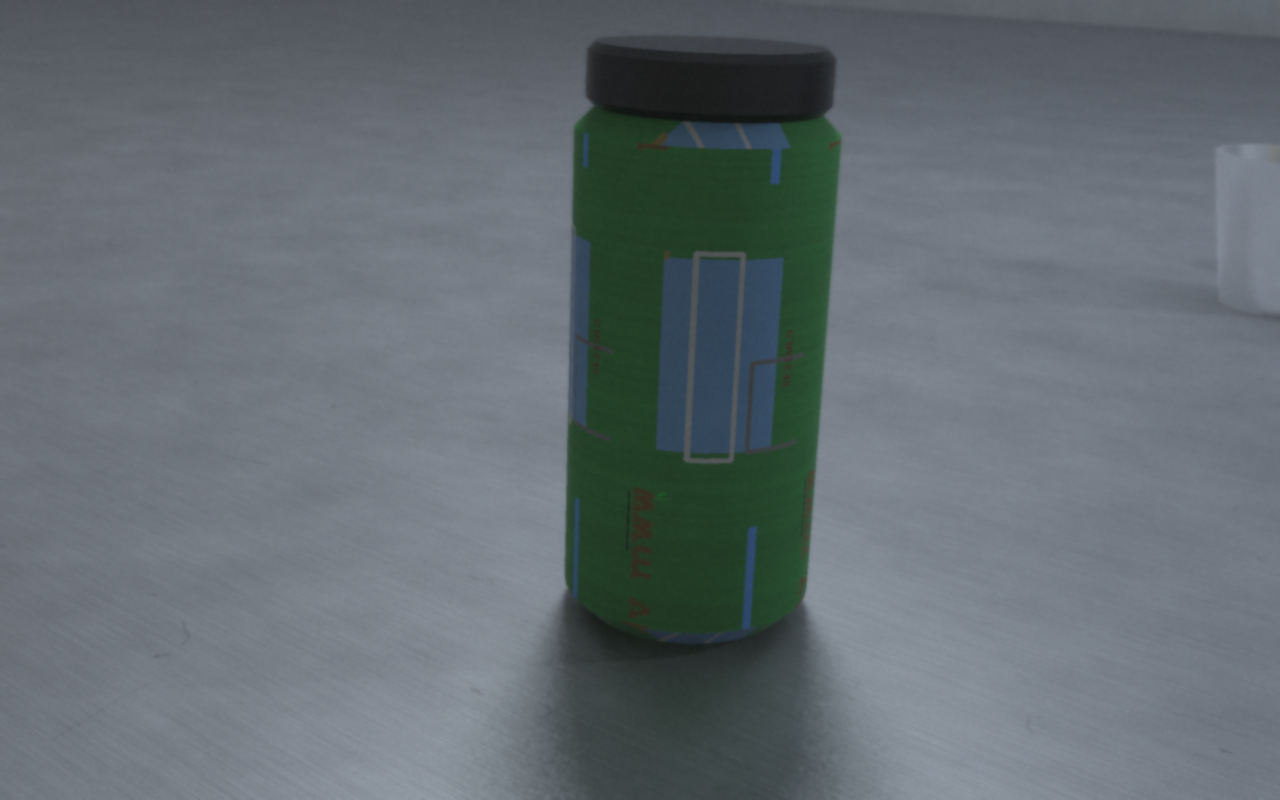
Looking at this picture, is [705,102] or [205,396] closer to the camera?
[705,102]

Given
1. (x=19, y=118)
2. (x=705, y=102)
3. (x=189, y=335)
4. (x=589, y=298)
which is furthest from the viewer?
(x=19, y=118)

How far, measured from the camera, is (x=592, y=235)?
0.334 m

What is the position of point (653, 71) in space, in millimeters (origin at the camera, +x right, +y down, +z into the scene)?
(3, -72, 315)

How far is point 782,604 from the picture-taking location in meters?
0.360

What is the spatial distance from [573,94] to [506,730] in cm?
131.1

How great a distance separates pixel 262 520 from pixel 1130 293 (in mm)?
496

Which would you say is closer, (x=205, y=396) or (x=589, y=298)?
(x=589, y=298)

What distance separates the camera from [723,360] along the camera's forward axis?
329 mm

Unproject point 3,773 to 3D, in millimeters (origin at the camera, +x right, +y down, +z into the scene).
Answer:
(-130, 77, 294)

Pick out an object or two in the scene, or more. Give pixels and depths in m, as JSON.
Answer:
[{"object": "jar", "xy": [698, 330], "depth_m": 0.327}]

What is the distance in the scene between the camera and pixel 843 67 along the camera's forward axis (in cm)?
202.6

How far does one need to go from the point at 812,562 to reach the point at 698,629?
68 millimetres

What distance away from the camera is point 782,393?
338 millimetres

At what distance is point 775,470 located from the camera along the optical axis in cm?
34.4

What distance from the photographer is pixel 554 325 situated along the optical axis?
2.110 ft

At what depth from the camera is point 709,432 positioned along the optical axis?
33.5 cm

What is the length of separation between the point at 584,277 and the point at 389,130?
3.085ft
